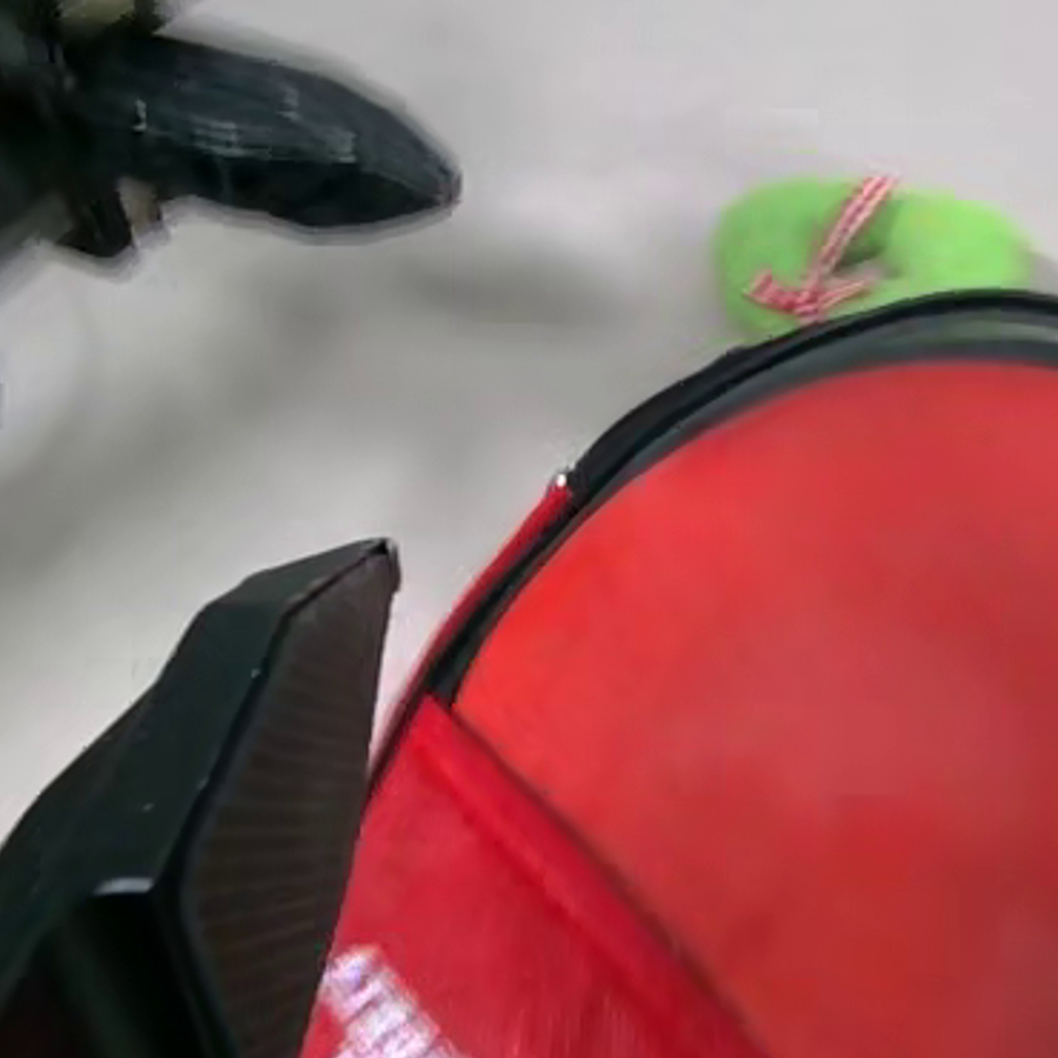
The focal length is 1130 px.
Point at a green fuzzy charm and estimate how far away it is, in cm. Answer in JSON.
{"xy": [916, 244], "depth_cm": 28.0}
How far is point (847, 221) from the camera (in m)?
0.286
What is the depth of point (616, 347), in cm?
29.2
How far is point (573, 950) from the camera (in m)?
0.177
